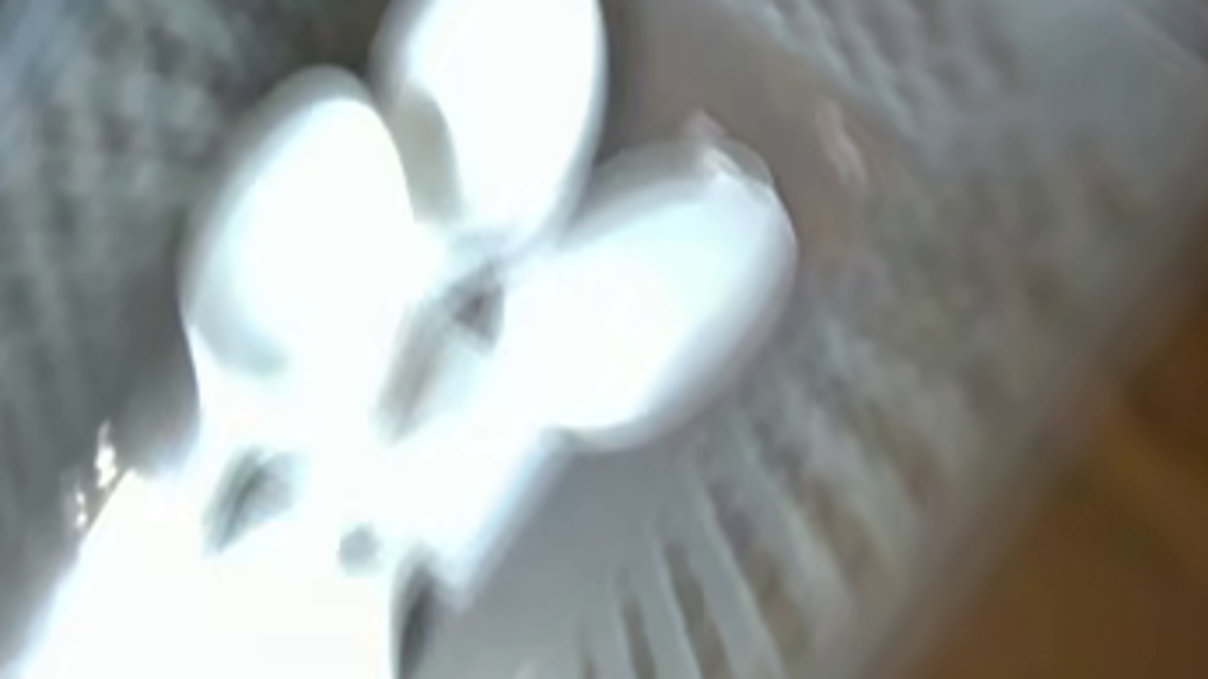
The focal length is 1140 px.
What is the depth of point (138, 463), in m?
0.222
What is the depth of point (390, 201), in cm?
20.5
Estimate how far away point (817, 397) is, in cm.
22.1
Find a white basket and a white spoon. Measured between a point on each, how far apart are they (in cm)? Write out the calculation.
White basket: at (1006, 103), depth ≈ 21.3 cm
White spoon: at (488, 75), depth ≈ 20.2 cm
Gap across the image ≈ 9.7 cm
Depth gap = 21.3 − 20.2 = 1.1 cm
Distance = √(gap across the image² + depth gap²) = √(9.7² + 1.1²) = 9.8 cm
